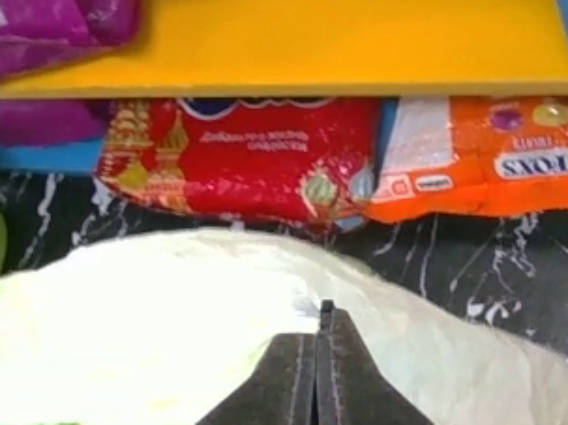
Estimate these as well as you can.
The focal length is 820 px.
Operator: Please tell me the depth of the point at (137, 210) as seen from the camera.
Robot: By my estimate, the point at (137, 210) is 59.5 cm from the camera.
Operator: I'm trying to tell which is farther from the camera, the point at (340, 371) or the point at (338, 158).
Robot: Comparing the point at (338, 158) and the point at (340, 371), the more distant object is the point at (338, 158).
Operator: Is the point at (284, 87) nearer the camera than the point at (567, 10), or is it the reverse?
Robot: Out of the point at (284, 87) and the point at (567, 10), closest to the camera is the point at (567, 10).
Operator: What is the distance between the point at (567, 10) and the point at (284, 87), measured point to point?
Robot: The segment joining the point at (567, 10) and the point at (284, 87) has a length of 15.2 cm.
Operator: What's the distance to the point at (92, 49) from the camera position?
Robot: Along the camera's viewing axis, the point at (92, 49) is 42.0 cm out.
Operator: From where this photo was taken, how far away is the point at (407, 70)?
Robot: Relative to the camera, the point at (407, 70) sits at a depth of 36.0 cm.
